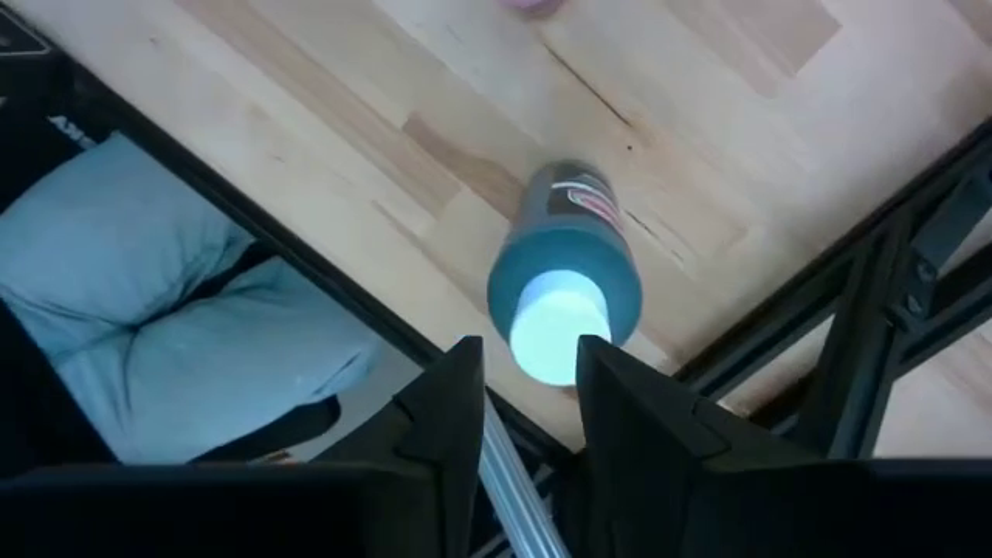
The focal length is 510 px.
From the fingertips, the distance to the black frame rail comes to 22cm.
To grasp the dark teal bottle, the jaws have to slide right.
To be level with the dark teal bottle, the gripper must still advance 4cm.
